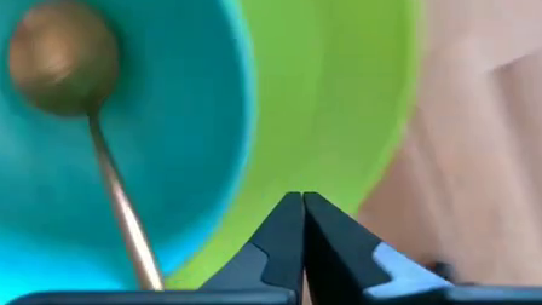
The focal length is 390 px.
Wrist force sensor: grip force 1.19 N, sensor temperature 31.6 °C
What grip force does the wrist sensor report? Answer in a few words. 1.19 N
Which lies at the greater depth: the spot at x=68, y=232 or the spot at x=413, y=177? The spot at x=413, y=177.
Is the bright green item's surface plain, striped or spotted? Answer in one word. Plain
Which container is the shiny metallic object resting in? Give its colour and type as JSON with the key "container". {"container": "blue bowl"}
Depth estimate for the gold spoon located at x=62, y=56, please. Approx. 155 millimetres.
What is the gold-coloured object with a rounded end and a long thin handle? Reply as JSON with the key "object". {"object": "spoon"}
